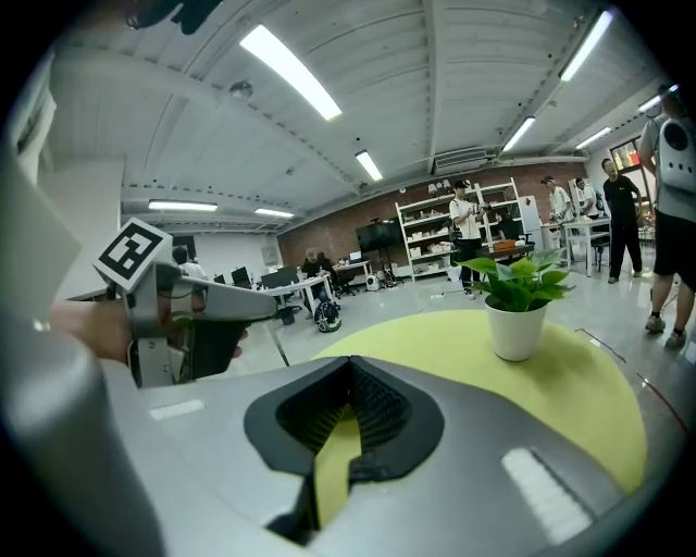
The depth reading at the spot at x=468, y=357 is 0.24 meters.
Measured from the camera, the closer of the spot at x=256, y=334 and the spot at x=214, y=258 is the spot at x=256, y=334.
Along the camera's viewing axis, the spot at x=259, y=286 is 2.69 meters out.
